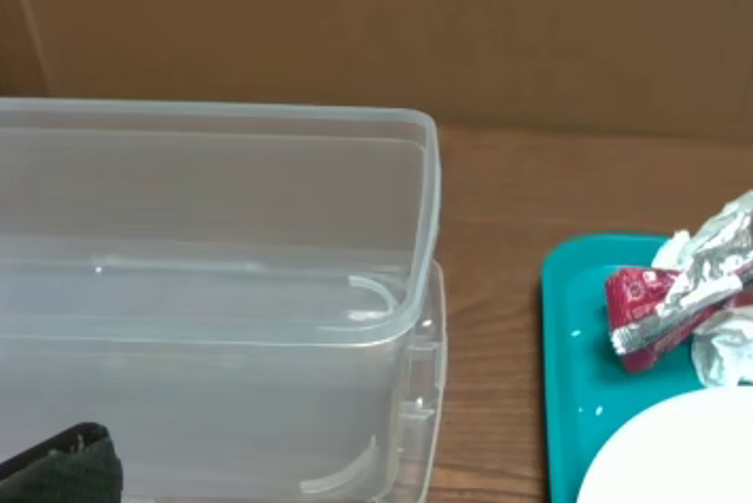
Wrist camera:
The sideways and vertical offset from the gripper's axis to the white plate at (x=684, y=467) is 3.8 inches to the right and 5.7 inches down.
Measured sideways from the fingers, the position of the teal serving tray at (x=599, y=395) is 2.8 inches to the right.
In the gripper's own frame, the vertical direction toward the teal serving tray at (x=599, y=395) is down.
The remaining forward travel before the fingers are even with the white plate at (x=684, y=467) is 5.5 inches.
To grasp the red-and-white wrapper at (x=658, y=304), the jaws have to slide right.
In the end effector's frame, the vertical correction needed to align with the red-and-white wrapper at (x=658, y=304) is 4.3 inches down.
